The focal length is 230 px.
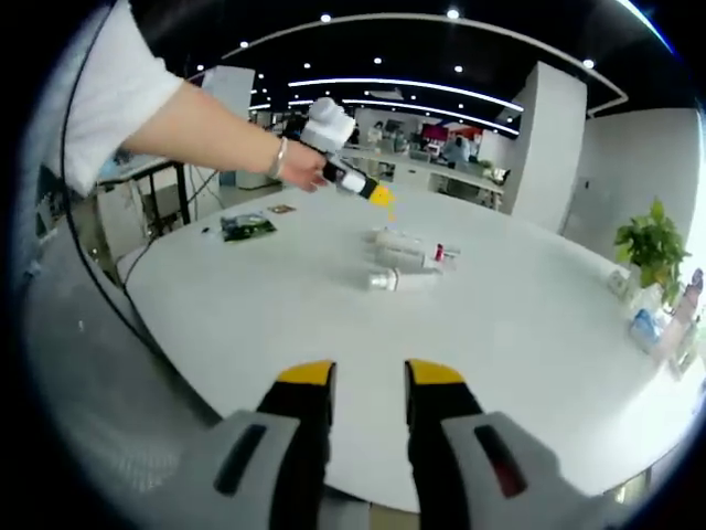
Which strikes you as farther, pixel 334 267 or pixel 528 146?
pixel 528 146

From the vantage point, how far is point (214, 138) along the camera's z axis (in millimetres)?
193

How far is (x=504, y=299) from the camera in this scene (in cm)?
35.6

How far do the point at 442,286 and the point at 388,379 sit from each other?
20.7 centimetres

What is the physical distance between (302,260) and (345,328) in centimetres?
16.9

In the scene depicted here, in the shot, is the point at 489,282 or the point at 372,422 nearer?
the point at 372,422

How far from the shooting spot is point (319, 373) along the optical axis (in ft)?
0.311

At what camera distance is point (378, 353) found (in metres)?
0.239

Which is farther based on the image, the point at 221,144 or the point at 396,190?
the point at 396,190

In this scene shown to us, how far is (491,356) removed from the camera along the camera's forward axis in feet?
0.800

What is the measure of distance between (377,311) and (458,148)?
13.723 feet

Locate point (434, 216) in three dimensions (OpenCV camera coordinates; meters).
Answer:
(0.220, -0.135, 0.715)

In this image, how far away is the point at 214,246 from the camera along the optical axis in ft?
1.266

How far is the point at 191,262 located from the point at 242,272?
0.118m

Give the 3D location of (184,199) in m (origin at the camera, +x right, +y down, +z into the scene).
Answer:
(-0.674, -0.220, 0.640)

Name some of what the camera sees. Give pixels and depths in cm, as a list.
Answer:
- counter (530,331): 28.4 cm

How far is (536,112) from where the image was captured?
5.317 ft

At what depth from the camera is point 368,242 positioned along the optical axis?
482 mm
